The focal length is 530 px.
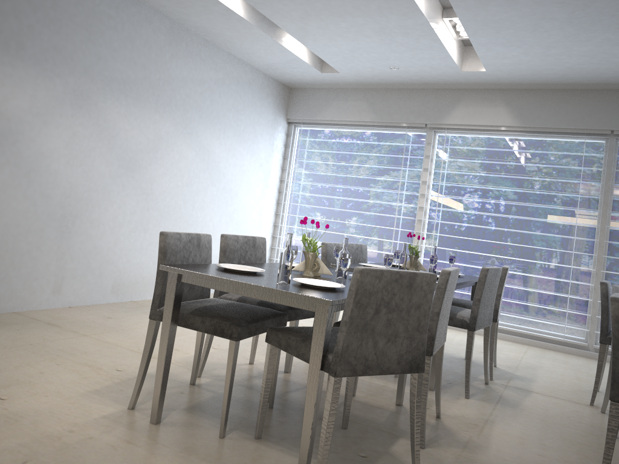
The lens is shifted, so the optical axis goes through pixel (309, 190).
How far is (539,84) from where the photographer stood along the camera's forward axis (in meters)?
5.19

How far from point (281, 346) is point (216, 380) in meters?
0.91

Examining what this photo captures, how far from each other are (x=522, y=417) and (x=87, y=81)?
3.67 meters

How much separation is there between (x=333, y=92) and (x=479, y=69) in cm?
187

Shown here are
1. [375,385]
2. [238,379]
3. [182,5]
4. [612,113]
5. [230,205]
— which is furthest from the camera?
[230,205]

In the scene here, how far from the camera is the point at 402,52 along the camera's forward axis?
479 centimetres

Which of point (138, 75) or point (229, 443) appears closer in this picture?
point (229, 443)

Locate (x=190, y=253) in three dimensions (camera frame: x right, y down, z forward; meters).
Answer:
(-0.55, 0.30, 2.49)

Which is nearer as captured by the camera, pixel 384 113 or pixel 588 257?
pixel 588 257

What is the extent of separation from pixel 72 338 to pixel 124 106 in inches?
77.0

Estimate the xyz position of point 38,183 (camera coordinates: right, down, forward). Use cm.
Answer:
(-190, -4, 375)

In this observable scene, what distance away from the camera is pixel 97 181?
4194mm

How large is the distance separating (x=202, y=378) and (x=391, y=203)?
12.1 ft

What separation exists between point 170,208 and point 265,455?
3259mm

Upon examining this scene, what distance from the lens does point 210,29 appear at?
16.0 ft

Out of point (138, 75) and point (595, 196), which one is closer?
point (138, 75)

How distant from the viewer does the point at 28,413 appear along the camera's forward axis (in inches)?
82.2

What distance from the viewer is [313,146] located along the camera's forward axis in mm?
6603

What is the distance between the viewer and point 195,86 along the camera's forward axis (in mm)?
5102

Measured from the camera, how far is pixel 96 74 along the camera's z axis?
4.09m

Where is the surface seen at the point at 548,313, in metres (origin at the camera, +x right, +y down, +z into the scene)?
(2.33, 1.21, 5.20)

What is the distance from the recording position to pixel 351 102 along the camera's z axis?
6250 mm

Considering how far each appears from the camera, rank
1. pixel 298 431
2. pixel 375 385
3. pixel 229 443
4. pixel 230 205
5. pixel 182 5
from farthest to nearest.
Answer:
1. pixel 230 205
2. pixel 182 5
3. pixel 375 385
4. pixel 298 431
5. pixel 229 443
